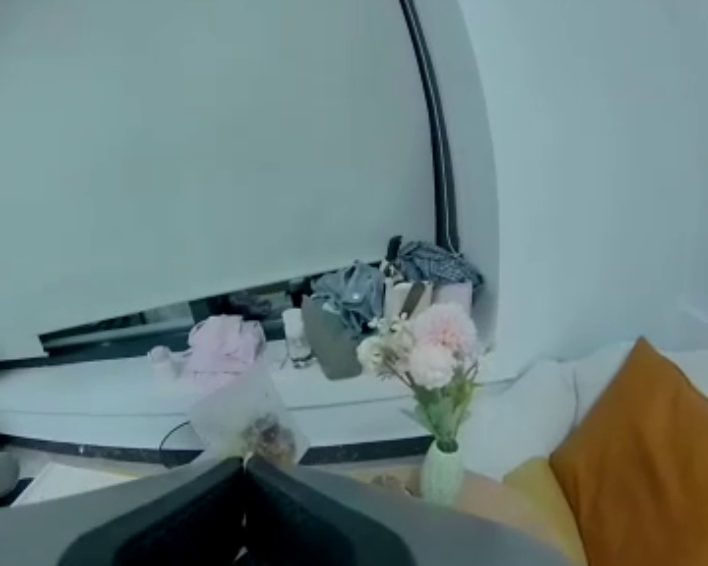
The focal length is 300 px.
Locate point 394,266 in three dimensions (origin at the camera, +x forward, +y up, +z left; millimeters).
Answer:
(841, 45, -109)

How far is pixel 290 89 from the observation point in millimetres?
739

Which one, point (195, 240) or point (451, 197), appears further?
point (451, 197)

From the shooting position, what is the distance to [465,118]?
73.6cm

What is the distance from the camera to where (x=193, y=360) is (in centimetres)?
78.3

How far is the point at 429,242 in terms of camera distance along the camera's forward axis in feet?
3.12

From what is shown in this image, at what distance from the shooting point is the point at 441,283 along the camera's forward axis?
75.8cm

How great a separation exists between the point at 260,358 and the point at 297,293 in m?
0.27

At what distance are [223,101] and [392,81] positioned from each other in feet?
1.52

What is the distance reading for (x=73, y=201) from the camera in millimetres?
658

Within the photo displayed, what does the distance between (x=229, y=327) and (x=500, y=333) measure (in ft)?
2.55

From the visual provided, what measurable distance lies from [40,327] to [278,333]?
0.97 metres

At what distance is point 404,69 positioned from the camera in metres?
0.79

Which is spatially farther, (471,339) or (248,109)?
(248,109)

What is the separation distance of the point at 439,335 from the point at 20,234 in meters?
1.28

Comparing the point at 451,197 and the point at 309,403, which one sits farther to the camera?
the point at 451,197

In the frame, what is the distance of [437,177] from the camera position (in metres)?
0.92

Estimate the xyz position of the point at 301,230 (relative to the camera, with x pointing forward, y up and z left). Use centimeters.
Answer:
(85.4, 15.2, 14.4)

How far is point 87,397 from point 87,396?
0.01 meters

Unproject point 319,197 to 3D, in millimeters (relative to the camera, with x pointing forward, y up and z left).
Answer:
(839, 241, 89)

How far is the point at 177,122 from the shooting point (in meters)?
0.69
